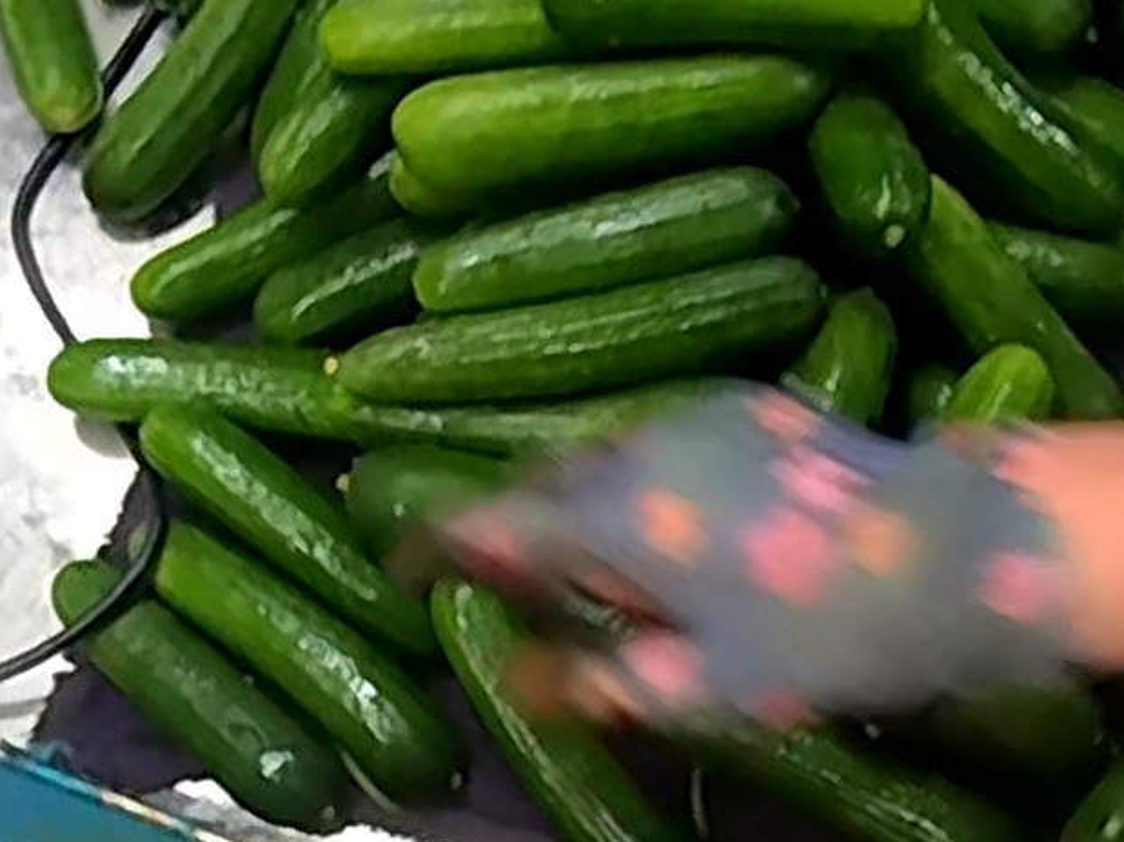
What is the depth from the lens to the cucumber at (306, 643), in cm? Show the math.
Opposite edges: (169, 534), (455, 788)
True size across the line of sight ≈ 13.0 cm
Size in the image = √((455 - 169)² + (788 - 534)²) = 383 px
Focal length ≈ 1360 px
Depth = focal length · true size / size in the image = 1360 · 13.0 / 383 = 46.2 cm
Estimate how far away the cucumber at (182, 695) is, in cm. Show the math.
Opposite edges: (57, 576), (338, 822)
True size across the line of sight ≈ 12.6 cm
Size in the image = √((338 - 57)² + (822 - 576)²) = 373 px
Depth = focal length · true size / size in the image = 1360 · 12.6 / 373 = 45.9 cm
